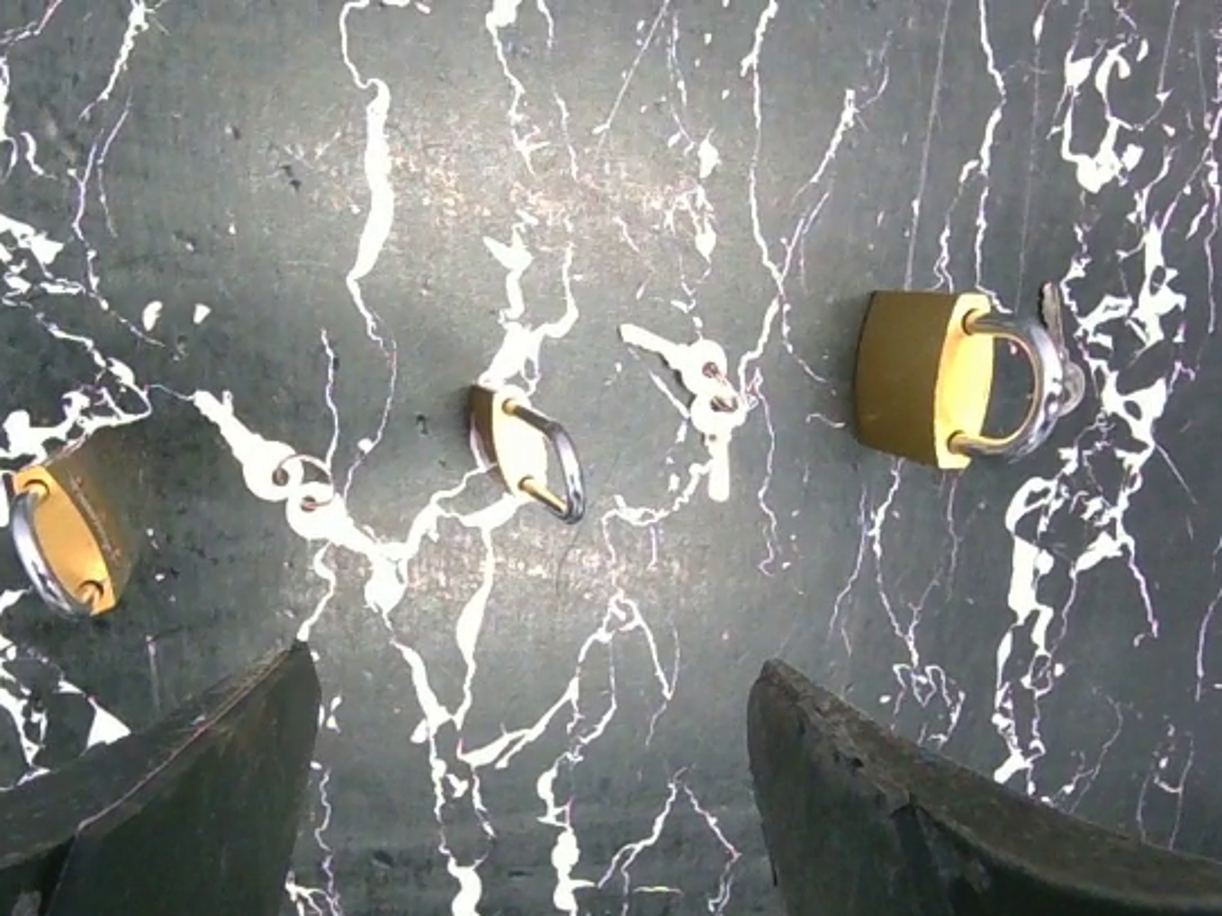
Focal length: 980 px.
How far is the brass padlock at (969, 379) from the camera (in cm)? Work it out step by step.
Actual size ~ 4.6 cm
Opposite edges: (967, 465), (972, 294)
Size in the image = sqrt((972 - 967)**2 + (465 - 294)**2) = 171 px
Distance from the camera = focal length * actual size / size in the image = 980 * 4.6 / 171 = 26.4 cm
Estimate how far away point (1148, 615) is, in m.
0.356
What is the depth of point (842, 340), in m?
0.295
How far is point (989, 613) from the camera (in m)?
0.337
